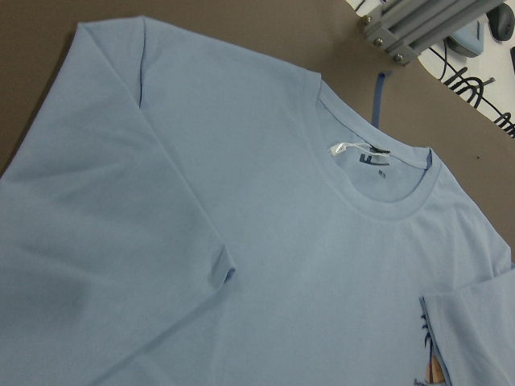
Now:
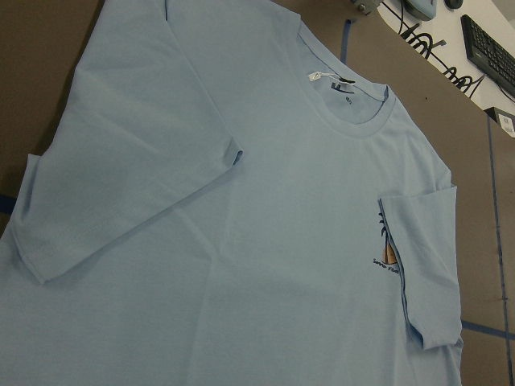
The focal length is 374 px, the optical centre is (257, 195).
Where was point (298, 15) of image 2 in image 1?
[319, 75]
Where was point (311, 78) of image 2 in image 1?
[334, 151]
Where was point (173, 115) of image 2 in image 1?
[143, 225]
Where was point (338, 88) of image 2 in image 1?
[368, 160]
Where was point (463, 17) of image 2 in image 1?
[512, 49]
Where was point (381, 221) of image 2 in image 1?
[423, 326]
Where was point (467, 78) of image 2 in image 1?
out of view
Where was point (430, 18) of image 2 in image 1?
[476, 54]
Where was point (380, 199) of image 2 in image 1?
[422, 297]
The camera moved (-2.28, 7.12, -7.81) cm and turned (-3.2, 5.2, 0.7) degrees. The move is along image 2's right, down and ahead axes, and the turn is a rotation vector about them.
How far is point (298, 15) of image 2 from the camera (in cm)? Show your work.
Match in image 1: (319, 75)
Lens distortion: small
With the camera's turn undone = (319, 75) rotated by (3.2, -5.2, -0.7) degrees = (284, 52)
Shift in y = 52 − 15 = 37 px
Pixels from centre = 52 − 195 = -143 px
Depth = (focal length × move down − pixels from centre × move ahead) / shift = (374 × 7.12 − (-143) × (-7.81)) / 37 = (2662.88 − 1116.83) / 37 = 1546.05 / 37 = 41.8 cm
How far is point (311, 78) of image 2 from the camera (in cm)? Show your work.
Match in image 1: (334, 151)
Lens distortion: small
With the camera's turn undone = (334, 151) rotated by (3.2, -5.2, -0.7) degrees = (299, 130)
Shift in y = 130 − 78 = 52 px
Pixels from centre = 130 − 195 = -65 px
Depth = (focal length × move down − pixels from centre × move ahead) / shift = (374 × 7.12 − (-65) × (-7.81)) / 52 = (2662.88 − 507.65) / 52 = 2155.23 / 52 = 41.4 cm
